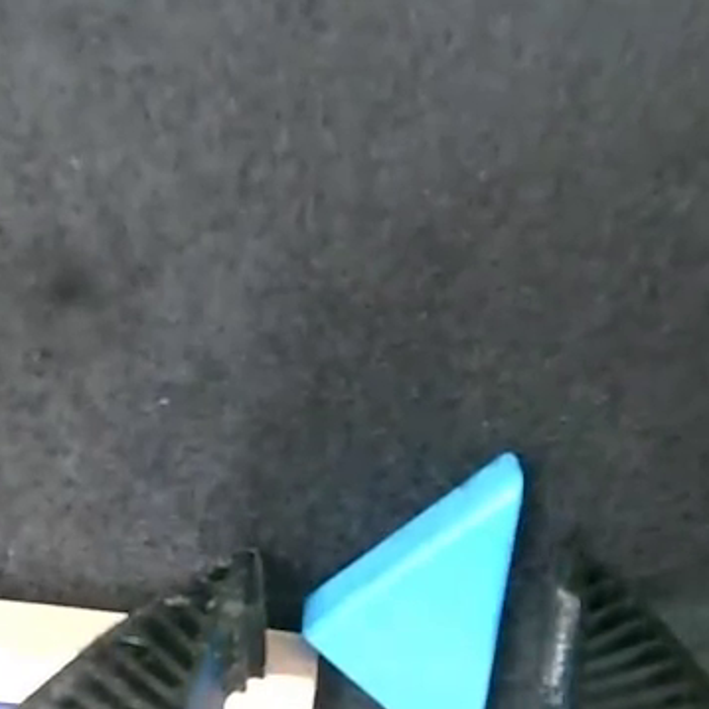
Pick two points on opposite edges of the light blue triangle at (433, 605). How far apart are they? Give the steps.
Physical size ≈ 2.4 cm
Endpoints: (322, 585), (501, 617)
Size in the image = √((501 − 322)² + (617 − 585)²) = 182 px
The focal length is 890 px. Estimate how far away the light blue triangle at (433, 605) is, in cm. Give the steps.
Depth = focal length × physical size ÷ size in the image = 890 × 2.4 ÷ 182 = 11.7 cm
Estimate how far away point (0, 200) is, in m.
0.096
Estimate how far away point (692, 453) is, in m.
0.109
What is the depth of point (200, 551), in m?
0.119
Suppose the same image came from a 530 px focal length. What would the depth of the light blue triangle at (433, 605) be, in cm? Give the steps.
Depth = focal length × physical size ÷ size in the image = 530 × 2.4 ÷ 182 = 7.0 cm
